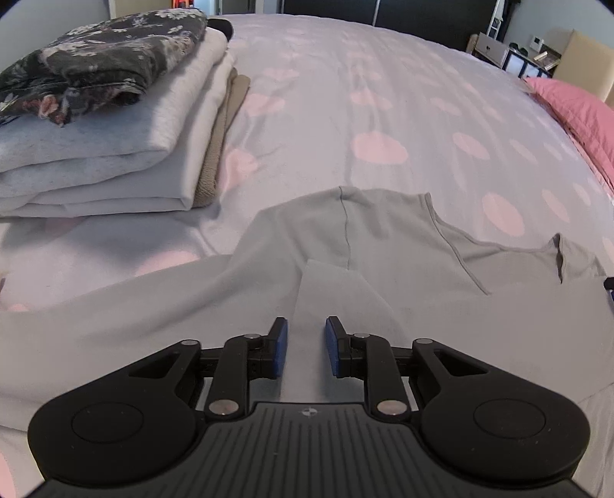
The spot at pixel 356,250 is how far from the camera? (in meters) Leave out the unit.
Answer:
0.231
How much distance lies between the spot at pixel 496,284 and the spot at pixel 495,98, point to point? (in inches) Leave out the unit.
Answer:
28.9
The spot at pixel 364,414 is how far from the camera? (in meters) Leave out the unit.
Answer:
0.060
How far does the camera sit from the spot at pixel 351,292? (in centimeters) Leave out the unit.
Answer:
19.5
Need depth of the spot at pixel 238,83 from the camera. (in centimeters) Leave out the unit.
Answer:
36.8
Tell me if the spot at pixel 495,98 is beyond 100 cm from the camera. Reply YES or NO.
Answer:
NO
